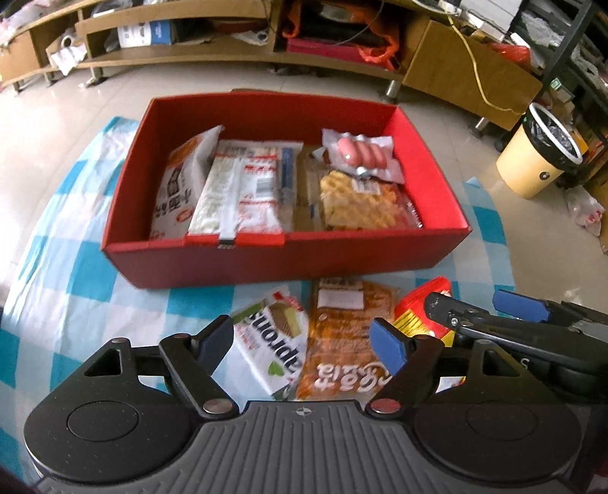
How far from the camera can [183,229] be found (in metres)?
0.21

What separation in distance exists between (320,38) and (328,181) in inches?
27.00

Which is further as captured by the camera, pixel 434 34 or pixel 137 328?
pixel 434 34

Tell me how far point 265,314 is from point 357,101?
247 millimetres

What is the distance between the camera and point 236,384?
196 millimetres

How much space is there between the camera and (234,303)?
223 mm

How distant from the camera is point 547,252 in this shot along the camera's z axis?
69.7cm

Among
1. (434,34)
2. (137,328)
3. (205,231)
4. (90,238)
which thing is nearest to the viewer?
(205,231)

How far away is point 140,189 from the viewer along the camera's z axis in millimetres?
210

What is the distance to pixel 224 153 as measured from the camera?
0.27m

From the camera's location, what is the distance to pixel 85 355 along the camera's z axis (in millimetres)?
176

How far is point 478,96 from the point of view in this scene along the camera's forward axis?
0.65m

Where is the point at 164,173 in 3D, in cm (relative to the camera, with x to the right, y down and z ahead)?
(-13.8, -8.3, 24.9)

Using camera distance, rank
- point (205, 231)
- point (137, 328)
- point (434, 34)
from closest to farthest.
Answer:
point (205, 231) → point (137, 328) → point (434, 34)

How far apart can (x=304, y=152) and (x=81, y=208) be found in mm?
253

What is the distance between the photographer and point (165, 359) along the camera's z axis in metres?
0.08

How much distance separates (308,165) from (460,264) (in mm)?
194

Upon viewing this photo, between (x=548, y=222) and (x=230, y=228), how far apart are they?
1.13 meters

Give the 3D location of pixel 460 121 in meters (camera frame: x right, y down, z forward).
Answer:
(0.609, -0.530, 0.895)

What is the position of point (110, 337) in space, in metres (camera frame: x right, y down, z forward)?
(-0.161, 0.067, 0.189)

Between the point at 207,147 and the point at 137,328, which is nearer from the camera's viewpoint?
the point at 137,328

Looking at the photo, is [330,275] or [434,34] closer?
[330,275]

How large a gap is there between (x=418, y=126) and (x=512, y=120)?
344mm
